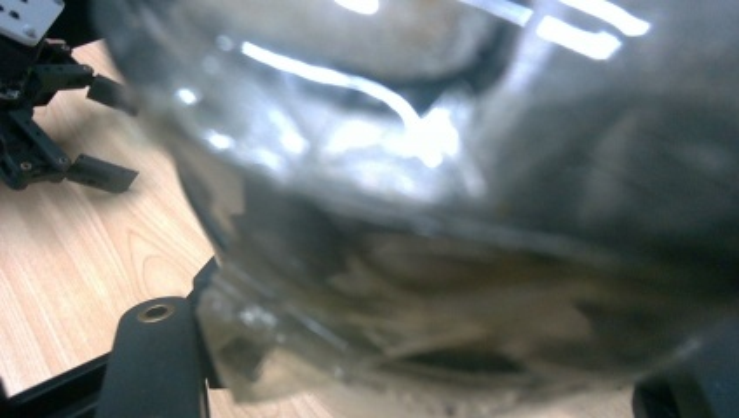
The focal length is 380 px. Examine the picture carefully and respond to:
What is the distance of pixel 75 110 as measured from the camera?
1.119ft

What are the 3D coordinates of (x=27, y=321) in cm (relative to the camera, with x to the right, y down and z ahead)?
(-19.4, 6.4, 21.4)

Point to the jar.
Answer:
(454, 201)

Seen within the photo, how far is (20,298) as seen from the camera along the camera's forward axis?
223 mm

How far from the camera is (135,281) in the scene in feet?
0.755

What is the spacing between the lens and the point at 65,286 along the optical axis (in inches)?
8.95

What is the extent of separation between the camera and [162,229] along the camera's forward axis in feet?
0.840

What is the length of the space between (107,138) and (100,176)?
8.0 cm

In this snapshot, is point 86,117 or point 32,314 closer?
point 32,314

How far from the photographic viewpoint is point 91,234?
0.827ft

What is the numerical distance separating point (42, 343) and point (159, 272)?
2.59 inches

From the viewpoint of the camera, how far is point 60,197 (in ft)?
0.895

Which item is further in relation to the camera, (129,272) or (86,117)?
(86,117)

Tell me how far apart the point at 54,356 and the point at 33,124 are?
147 millimetres

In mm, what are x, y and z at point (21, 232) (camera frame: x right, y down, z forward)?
(-234, 16, 253)

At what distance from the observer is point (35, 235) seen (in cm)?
25.1

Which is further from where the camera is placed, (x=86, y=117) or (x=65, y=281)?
(x=86, y=117)

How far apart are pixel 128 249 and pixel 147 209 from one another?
3.5cm
